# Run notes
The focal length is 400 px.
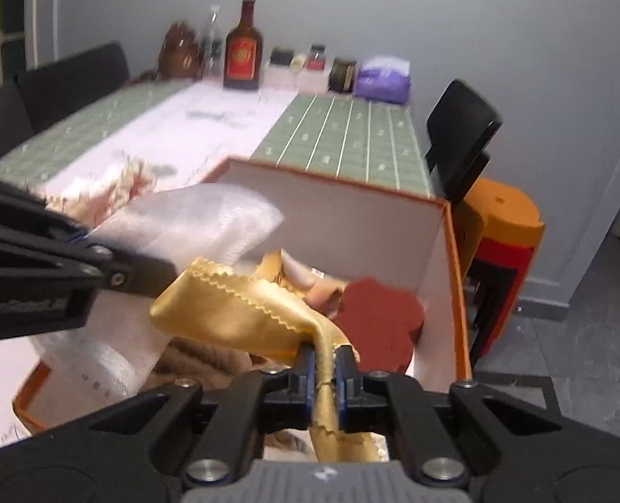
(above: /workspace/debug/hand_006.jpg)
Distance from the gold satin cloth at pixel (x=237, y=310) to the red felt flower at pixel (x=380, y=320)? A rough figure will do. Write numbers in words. twenty-one centimetres
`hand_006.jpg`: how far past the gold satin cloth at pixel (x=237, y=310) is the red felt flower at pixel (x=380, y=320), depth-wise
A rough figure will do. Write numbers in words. nineteen centimetres
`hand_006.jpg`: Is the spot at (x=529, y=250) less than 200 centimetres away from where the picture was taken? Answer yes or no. yes
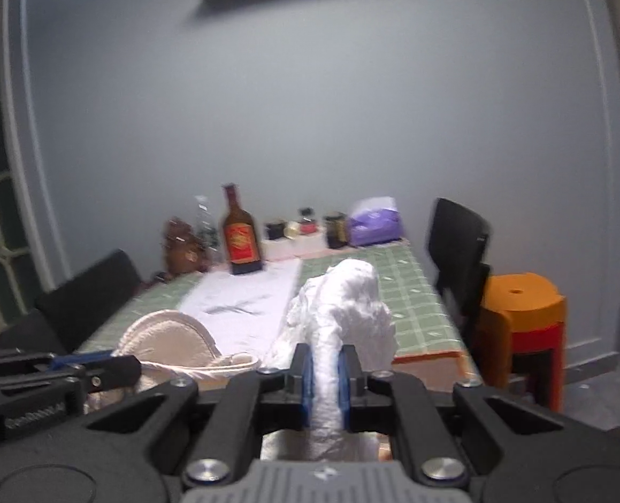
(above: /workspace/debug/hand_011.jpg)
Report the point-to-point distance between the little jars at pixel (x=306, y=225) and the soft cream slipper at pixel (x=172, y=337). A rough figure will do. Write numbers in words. ninety-five centimetres
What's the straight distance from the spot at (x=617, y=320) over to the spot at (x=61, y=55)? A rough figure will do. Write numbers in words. two hundred thirty-nine centimetres
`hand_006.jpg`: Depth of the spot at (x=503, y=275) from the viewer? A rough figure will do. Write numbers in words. one hundred four centimetres
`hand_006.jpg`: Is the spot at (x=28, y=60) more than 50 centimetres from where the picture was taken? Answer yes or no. yes
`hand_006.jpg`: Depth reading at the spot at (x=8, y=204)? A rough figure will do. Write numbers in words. fourteen centimetres
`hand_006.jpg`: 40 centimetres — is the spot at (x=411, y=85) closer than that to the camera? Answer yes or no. no
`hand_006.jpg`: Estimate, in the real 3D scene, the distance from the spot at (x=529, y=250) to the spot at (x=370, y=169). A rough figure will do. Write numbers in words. sixty-two centimetres
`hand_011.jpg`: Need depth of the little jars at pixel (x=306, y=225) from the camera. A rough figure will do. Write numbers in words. one hundred nineteen centimetres
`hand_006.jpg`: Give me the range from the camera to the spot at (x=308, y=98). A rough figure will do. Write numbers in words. ninety-nine centimetres
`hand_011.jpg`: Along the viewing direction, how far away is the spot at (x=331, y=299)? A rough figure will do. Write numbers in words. fifteen centimetres
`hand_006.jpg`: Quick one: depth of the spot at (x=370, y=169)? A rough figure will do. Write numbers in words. sixty-six centimetres
